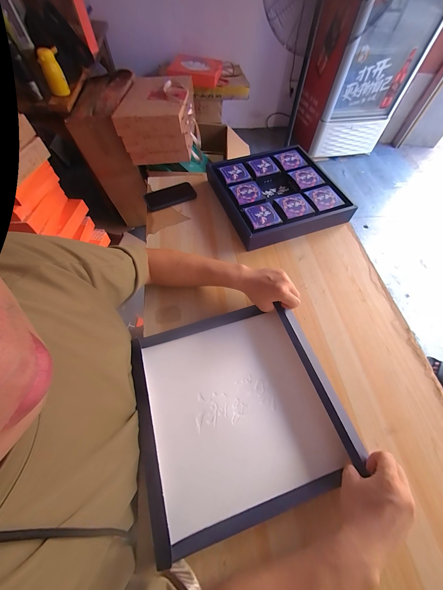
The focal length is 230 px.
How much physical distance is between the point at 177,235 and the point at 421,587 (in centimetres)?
81.0

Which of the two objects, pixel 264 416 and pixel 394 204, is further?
pixel 394 204

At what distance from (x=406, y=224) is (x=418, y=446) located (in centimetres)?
208.5

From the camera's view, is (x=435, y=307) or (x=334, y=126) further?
(x=334, y=126)

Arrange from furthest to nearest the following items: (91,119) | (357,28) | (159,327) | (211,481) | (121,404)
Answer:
(357,28) > (91,119) > (159,327) > (211,481) > (121,404)

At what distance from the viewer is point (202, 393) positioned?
0.450 metres

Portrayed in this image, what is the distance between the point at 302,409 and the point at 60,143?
8.334 ft

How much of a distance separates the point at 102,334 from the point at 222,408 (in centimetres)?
26.0

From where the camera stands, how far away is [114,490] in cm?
27.9

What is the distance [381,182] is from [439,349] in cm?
170.5

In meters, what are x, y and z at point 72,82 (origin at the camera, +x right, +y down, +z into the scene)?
(-0.721, -1.032, 1.107)

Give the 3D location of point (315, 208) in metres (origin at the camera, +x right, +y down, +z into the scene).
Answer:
(0.276, -0.253, 0.667)

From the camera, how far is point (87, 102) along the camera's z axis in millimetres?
1089

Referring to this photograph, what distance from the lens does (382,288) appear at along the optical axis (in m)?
0.594

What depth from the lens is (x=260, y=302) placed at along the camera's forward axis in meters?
0.500

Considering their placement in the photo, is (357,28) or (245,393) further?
(357,28)

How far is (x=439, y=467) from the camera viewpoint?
405 mm

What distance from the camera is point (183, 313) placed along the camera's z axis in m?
0.537

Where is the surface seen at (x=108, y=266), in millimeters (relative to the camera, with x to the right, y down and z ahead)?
(-198, -49, 398)

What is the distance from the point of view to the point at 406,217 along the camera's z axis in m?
1.942

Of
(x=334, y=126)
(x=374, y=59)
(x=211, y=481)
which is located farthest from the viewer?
(x=334, y=126)

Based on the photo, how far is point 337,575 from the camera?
0.273 metres

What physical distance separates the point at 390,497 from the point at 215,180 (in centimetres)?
79.9
